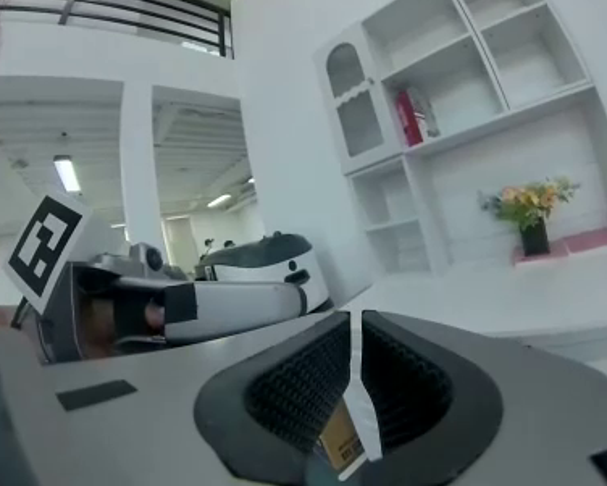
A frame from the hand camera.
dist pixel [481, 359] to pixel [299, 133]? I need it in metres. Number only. 1.64
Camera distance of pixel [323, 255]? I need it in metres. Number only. 1.61
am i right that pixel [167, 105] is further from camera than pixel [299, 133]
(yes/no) yes
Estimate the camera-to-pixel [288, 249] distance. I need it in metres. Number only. 1.27
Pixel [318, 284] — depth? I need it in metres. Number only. 1.36
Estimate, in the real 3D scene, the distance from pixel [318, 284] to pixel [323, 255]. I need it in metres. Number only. 0.30
